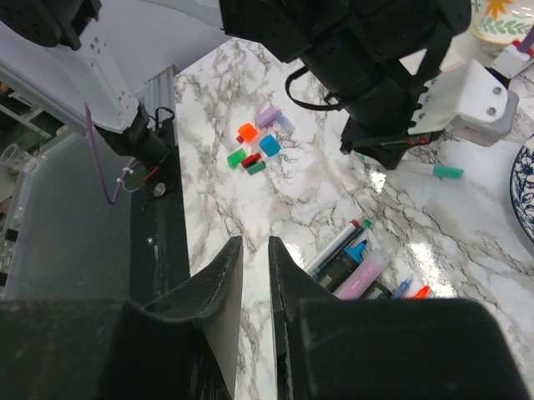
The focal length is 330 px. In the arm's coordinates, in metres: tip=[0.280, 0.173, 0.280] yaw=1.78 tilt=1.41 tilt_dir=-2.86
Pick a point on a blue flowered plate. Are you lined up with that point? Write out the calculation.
Blue flowered plate: pixel (521, 181)
Spot straight below the gripper: (368, 329)
Error right in the picture ~ 0.181 m
Error up in the picture ~ 0.126 m
Picture right, in the arm's axes = (cos(yaw), sin(yaw)) = (cos(1.78), sin(1.78)) = (-0.208, 0.978)
Picture up, in the arm's axes = (-sin(yaw), cos(yaw)) = (-0.978, -0.208)
Move = error right * picture right + error up * picture up = 0.181 * (-0.208, 0.978) + 0.126 * (-0.978, -0.208) = (-0.161, 0.151) m
Target = tip + move = (0.280, 0.173) + (-0.161, 0.151) = (0.119, 0.324) m
Distance to move = sqrt((-0.161)**2 + 0.151**2) = 0.221 m
Lined up (within 0.02 m)? 0.221 >= 0.02, so no
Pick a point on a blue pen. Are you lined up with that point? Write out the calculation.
Blue pen: pixel (405, 287)
Spot straight below the gripper: (368, 329)
Error right in the picture ~ 0.046 m
Error up in the picture ~ 0.039 m
Picture right, in the arm's axes = (cos(yaw), sin(yaw)) = (cos(1.78), sin(1.78)) = (-0.208, 0.978)
Picture up, in the arm's axes = (-sin(yaw), cos(yaw)) = (-0.978, -0.208)
Move = error right * picture right + error up * picture up = 0.046 * (-0.208, 0.978) + 0.039 * (-0.978, -0.208) = (-0.048, 0.037) m
Target = tip + move = (0.280, 0.173) + (-0.048, 0.037) = (0.232, 0.210) m
Distance to move = sqrt((-0.048)**2 + 0.037**2) = 0.061 m
Lined up (within 0.02 m)? 0.061 >= 0.02, so no
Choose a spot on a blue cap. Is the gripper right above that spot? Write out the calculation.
Blue cap: pixel (355, 252)
Spot straight below the gripper: (368, 329)
Error right in the picture ~ 0.000 m
Error up in the picture ~ 0.085 m
Picture right, in the arm's axes = (cos(yaw), sin(yaw)) = (cos(1.78), sin(1.78)) = (-0.208, 0.978)
Picture up, in the arm's axes = (-sin(yaw), cos(yaw)) = (-0.978, -0.208)
Move = error right * picture right + error up * picture up = 0.000 * (-0.208, 0.978) + 0.085 * (-0.978, -0.208) = (-0.083, -0.018) m
Target = tip + move = (0.280, 0.173) + (-0.083, -0.018) = (0.197, 0.155) m
Distance to move = sqrt((-0.083)**2 + (-0.018)**2) = 0.085 m
Lined up (within 0.02 m)? 0.085 >= 0.02, so no
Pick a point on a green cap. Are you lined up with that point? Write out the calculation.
Green cap: pixel (234, 158)
Spot straight below the gripper: (368, 329)
Error right in the picture ~ -0.175 m
Error up in the picture ~ 0.286 m
Picture right, in the arm's axes = (cos(yaw), sin(yaw)) = (cos(1.78), sin(1.78)) = (-0.208, 0.978)
Picture up, in the arm's axes = (-sin(yaw), cos(yaw)) = (-0.978, -0.208)
Move = error right * picture right + error up * picture up = -0.175 * (-0.208, 0.978) + 0.286 * (-0.978, -0.208) = (-0.243, -0.231) m
Target = tip + move = (0.280, 0.173) + (-0.243, -0.231) = (0.037, -0.058) m
Distance to move = sqrt((-0.243)**2 + (-0.231)**2) = 0.335 m
Lined up (within 0.02 m)? 0.335 >= 0.02, so no
